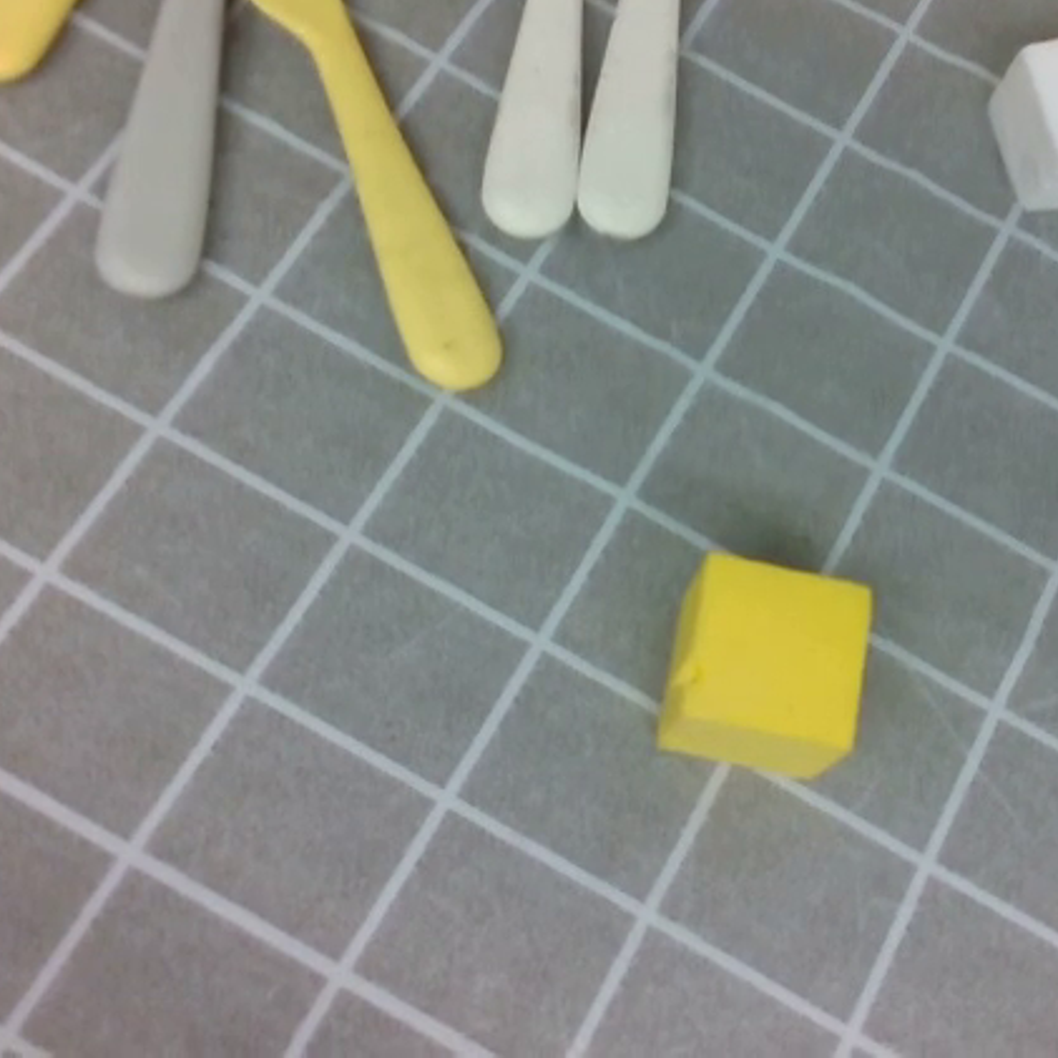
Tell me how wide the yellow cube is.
Edge to edge, the yellow cube spans 1.6in.
